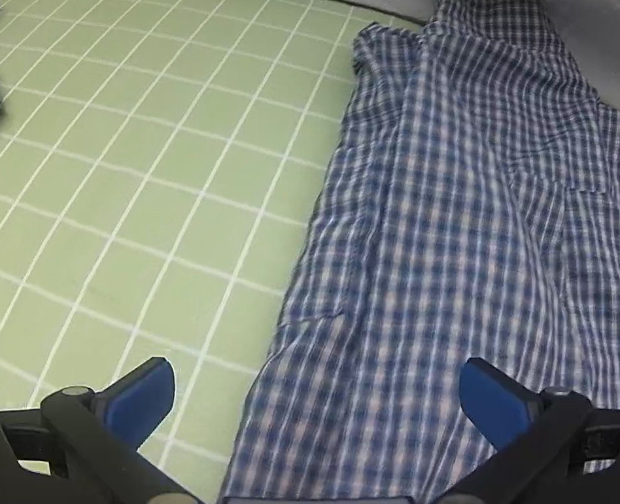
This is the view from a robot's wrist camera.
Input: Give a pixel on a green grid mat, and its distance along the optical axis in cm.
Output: (x=107, y=179), 28.8 cm
